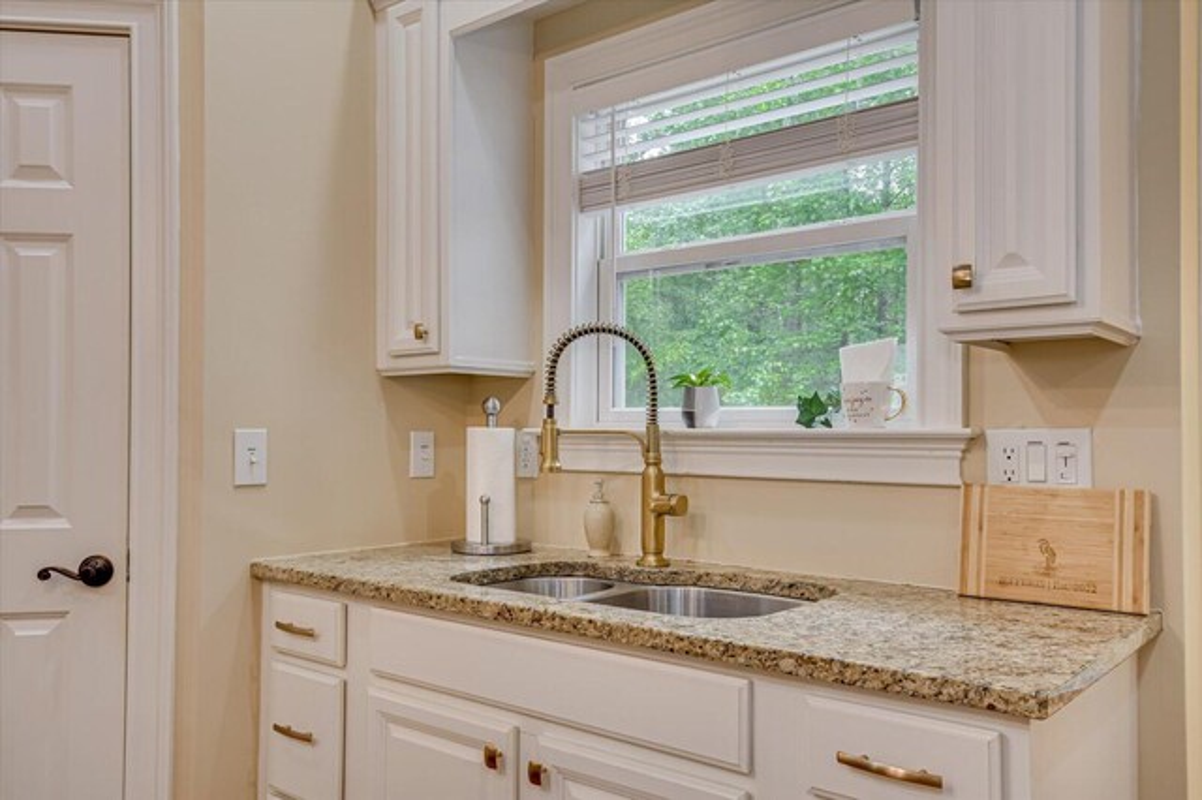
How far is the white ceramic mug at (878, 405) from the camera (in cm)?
190.2
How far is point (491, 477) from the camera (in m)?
2.379
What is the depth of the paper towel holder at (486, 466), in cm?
235.5
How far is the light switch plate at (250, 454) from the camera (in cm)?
227.0
